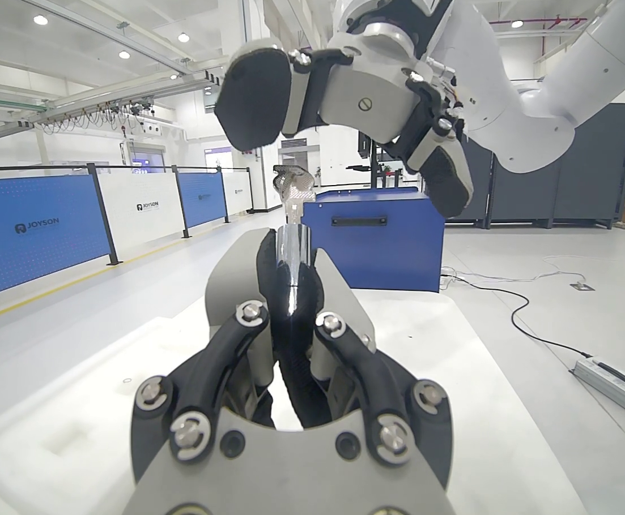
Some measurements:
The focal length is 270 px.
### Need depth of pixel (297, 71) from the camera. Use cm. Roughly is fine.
around 15 centimeters

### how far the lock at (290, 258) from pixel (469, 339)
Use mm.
around 456 millimeters

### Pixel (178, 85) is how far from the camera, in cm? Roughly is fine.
around 511 centimeters

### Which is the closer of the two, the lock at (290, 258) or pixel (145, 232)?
the lock at (290, 258)

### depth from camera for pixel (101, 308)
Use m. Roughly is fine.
around 1.95 meters

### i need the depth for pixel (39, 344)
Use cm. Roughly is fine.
around 149 centimeters

